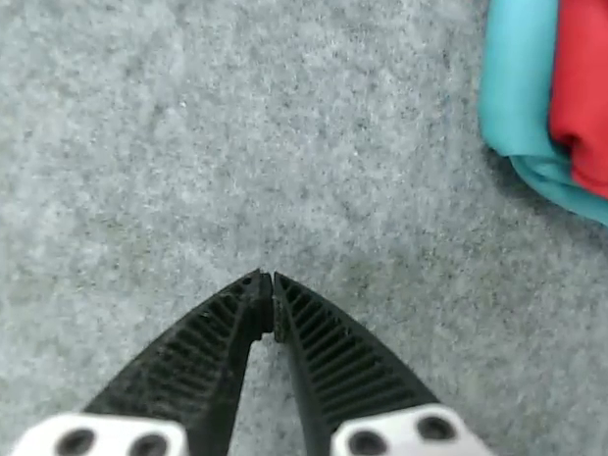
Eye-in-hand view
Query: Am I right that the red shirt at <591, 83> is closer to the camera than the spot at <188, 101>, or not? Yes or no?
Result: yes
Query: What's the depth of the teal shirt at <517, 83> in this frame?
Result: 0.128 meters
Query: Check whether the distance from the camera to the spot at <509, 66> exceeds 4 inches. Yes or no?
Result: yes
